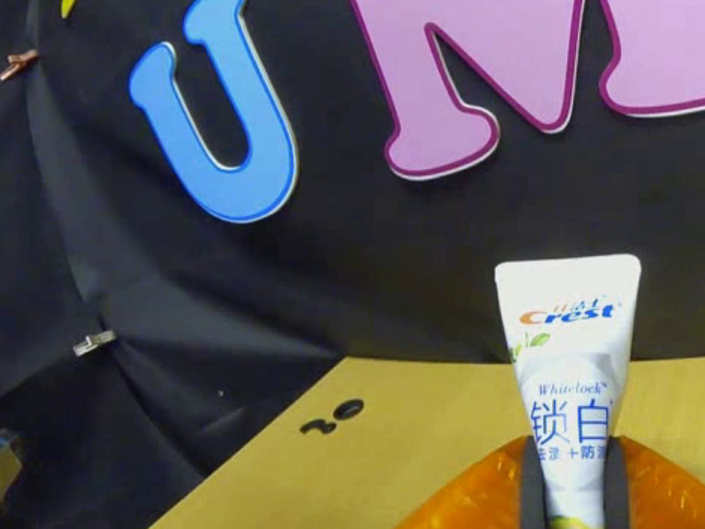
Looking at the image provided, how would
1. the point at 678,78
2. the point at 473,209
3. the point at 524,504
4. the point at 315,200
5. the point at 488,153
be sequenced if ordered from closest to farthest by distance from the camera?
the point at 524,504, the point at 678,78, the point at 488,153, the point at 473,209, the point at 315,200

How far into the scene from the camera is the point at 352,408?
71.6 cm

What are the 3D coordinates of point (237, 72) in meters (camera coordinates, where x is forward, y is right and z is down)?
(0.490, -0.147, -0.224)

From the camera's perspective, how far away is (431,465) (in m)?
0.51

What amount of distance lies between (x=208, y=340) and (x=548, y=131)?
783mm

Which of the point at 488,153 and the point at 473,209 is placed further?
the point at 473,209

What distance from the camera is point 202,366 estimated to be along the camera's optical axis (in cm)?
93.9

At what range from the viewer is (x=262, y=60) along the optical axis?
46.3 centimetres

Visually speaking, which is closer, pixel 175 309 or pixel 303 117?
pixel 303 117

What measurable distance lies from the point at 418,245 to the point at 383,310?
0.17m

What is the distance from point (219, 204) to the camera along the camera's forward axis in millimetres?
652

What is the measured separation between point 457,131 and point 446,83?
48 mm

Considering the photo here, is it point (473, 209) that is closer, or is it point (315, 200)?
point (473, 209)

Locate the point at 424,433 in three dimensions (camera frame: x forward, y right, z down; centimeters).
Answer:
(57.2, 7.3, 23.9)

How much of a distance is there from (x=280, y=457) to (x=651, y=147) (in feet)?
2.15

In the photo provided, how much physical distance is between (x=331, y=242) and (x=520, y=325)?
0.46 meters

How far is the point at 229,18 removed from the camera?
17.90 inches

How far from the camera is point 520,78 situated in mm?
324

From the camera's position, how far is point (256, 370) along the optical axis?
0.92 m

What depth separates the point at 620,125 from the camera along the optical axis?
303mm

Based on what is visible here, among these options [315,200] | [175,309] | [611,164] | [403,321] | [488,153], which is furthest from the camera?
[175,309]

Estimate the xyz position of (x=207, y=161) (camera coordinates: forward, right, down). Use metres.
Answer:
(0.611, -0.203, -0.142)

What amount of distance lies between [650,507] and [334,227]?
0.50 meters
